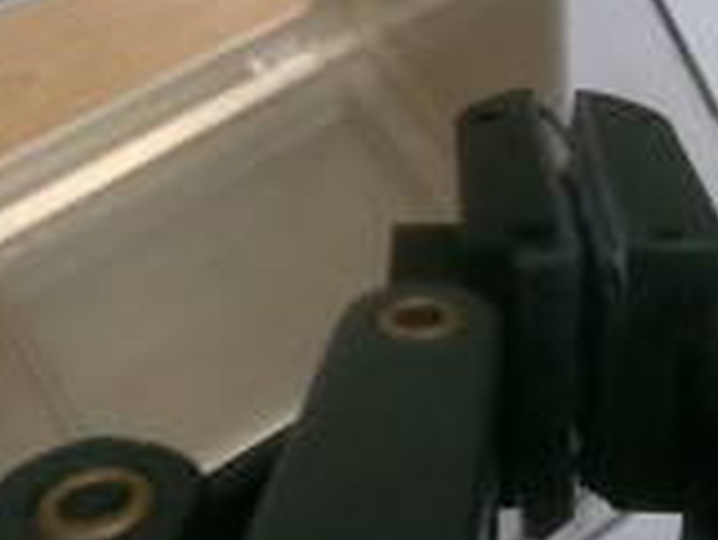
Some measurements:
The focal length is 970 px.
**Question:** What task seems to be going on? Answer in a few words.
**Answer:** Unclear, perhaps handling a plastic container

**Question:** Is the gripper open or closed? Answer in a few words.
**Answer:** Closed, or nearly closed

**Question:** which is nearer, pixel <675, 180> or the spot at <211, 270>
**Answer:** Pixel <675, 180>

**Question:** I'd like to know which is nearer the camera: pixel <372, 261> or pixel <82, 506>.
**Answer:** Pixel <82, 506>

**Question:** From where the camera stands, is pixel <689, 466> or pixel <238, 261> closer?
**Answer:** Pixel <689, 466>

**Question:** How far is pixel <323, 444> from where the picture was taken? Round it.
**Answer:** 7 cm

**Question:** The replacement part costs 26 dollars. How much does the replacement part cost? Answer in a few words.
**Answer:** 26 dollars

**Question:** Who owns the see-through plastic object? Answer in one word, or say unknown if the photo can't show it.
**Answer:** Unknown

